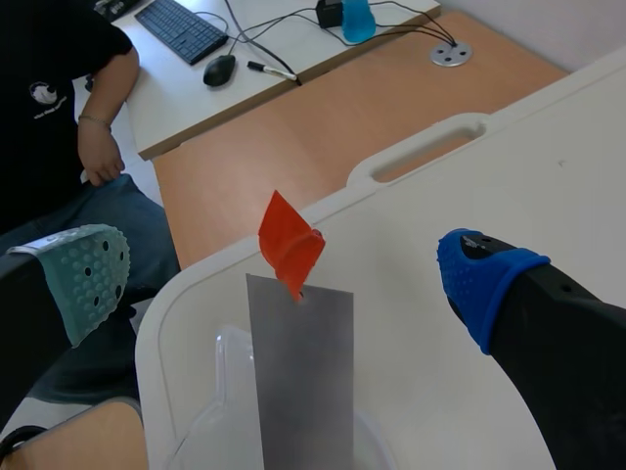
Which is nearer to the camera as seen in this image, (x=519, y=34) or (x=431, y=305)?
(x=431, y=305)

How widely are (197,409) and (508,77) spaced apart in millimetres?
687

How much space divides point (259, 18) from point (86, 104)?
17.80 inches

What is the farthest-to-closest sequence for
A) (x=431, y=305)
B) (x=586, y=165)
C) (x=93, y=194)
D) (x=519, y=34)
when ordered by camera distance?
(x=93, y=194) > (x=519, y=34) > (x=586, y=165) > (x=431, y=305)

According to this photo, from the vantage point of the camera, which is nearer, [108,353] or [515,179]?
[515,179]

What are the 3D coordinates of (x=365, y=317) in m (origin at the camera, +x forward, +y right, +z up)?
(0.250, 0.030, -0.055)

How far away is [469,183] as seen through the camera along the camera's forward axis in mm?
283

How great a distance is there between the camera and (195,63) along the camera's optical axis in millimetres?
890

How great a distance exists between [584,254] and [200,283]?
263 millimetres

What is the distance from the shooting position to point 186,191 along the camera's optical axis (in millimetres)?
681

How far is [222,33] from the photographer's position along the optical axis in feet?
2.963

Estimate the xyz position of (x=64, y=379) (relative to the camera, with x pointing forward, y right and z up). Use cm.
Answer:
(86.3, -58.2, -33.5)

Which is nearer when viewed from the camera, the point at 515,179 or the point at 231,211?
the point at 515,179

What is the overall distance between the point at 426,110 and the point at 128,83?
0.675 metres

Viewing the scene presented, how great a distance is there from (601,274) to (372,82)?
23.12 inches

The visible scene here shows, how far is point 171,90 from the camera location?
851 millimetres

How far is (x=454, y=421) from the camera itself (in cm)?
20.7

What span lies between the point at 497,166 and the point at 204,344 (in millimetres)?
250

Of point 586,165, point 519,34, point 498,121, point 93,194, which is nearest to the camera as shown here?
point 586,165

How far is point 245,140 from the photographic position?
2.347ft

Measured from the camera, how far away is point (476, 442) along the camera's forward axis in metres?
0.200

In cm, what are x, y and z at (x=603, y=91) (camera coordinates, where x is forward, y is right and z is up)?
(30.0, 22.6, 11.2)

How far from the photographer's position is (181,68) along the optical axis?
2.931ft
